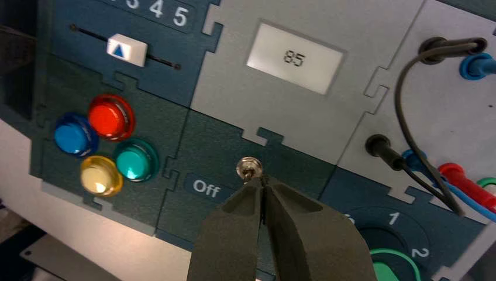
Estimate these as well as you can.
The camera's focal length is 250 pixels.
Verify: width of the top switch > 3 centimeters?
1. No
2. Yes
1
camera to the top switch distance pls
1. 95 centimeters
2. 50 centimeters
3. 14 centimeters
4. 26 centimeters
3
